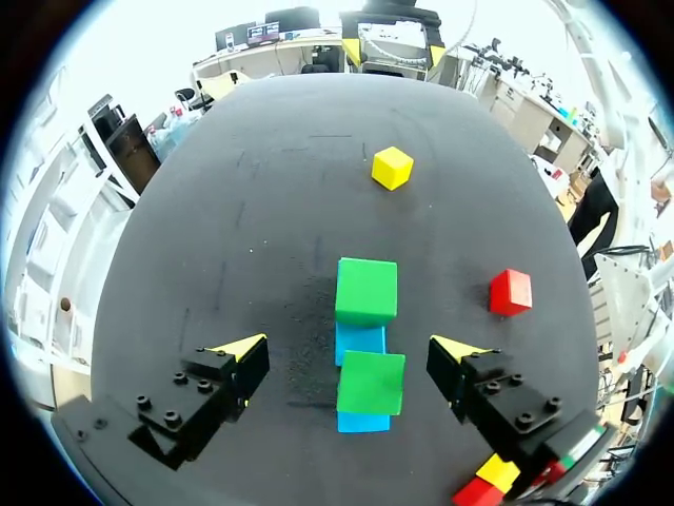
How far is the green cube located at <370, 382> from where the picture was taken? 8.9 centimetres
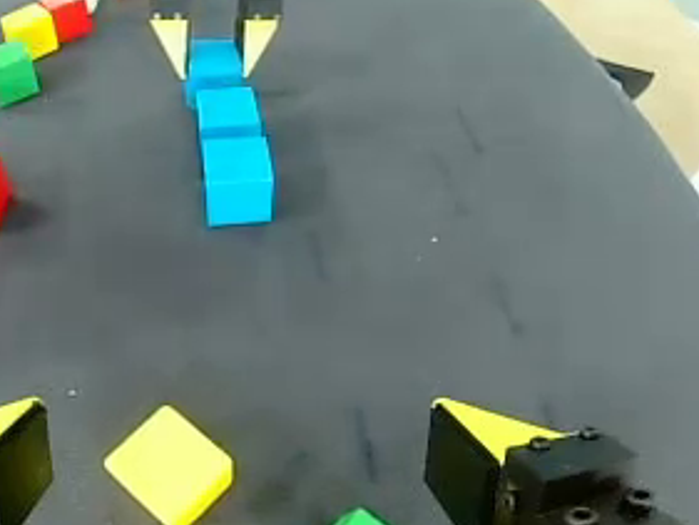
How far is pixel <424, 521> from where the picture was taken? 17.8 centimetres
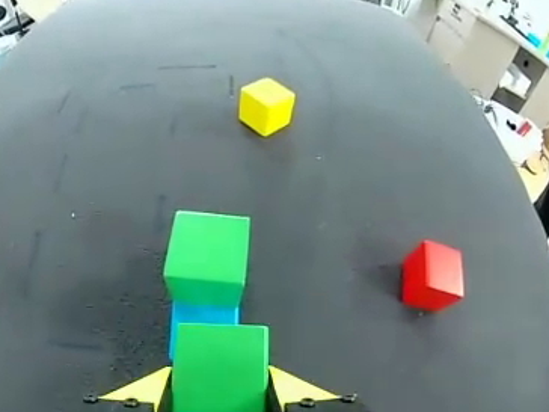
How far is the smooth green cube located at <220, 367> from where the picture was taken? 8.4 centimetres
